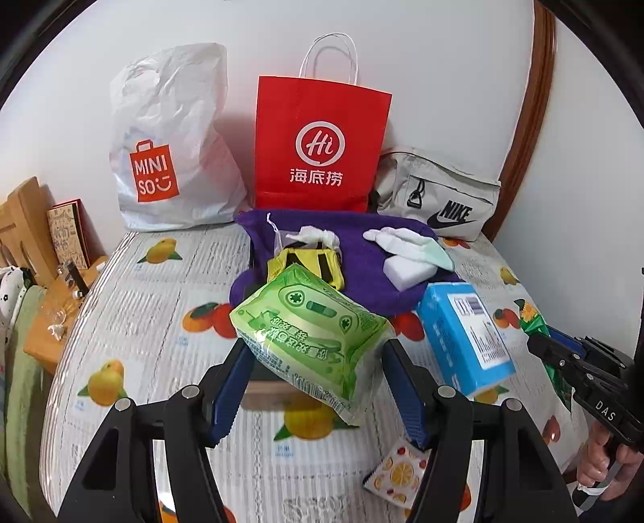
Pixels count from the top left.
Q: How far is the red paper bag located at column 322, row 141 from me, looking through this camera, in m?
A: 0.382 m.
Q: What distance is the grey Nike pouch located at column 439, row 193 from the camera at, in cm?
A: 45.8 cm.
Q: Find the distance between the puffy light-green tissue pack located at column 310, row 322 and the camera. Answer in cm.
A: 10.8 cm.
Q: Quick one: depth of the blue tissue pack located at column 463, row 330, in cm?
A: 26.2 cm.
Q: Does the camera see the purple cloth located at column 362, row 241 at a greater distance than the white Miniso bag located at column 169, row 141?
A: Yes.
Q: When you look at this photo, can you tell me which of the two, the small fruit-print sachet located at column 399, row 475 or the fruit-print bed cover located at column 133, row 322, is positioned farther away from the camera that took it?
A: The fruit-print bed cover.
